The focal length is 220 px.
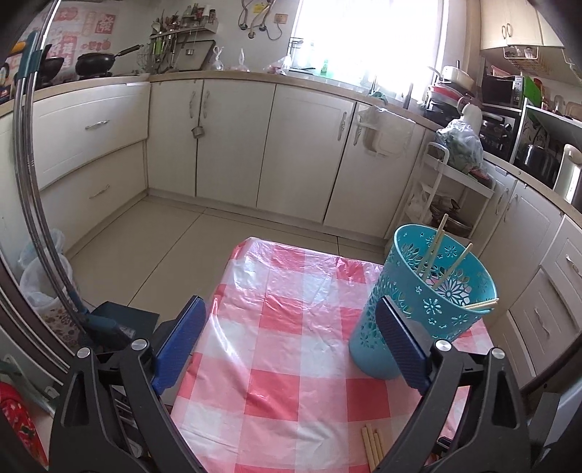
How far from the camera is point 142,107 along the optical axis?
0.86 metres

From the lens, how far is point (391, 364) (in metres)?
0.20

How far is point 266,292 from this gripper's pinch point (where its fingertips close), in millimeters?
185

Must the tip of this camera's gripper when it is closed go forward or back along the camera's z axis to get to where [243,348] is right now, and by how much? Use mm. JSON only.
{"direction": "forward", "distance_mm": 99}

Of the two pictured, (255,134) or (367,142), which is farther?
(255,134)

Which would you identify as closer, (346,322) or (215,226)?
(346,322)

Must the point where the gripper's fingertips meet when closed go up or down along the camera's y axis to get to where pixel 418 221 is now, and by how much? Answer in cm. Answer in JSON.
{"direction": "up", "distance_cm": 10.1}

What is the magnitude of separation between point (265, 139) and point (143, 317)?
923 mm

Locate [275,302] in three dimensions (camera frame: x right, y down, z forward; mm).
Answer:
(-18, 90, 298)

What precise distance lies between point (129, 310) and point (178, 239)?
1.489ft

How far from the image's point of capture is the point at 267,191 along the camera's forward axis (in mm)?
1154

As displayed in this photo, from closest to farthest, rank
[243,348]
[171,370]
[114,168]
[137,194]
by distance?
1. [171,370]
2. [243,348]
3. [114,168]
4. [137,194]

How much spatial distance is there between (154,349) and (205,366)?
0.17m

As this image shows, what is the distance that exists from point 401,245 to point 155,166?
135.8 centimetres

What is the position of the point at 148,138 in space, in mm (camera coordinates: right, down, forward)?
(-819, -567, 1023)

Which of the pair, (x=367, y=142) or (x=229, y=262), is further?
(x=367, y=142)

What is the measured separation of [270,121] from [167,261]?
30.95 inches

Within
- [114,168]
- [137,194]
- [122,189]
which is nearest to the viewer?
[114,168]

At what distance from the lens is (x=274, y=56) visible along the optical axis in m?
1.14

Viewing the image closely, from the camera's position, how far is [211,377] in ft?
0.62

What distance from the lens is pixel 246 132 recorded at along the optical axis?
987 millimetres

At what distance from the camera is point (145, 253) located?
874mm

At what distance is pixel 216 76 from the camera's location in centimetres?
83.2

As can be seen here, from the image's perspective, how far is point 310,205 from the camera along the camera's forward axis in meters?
1.17

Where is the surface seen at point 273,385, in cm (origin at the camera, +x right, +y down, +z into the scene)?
(-1.7, 15.9, 20.1)

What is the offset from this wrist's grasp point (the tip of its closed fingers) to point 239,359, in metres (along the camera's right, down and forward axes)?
(-0.055, 0.102, 0.088)

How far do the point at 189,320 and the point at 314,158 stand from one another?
1.03 meters
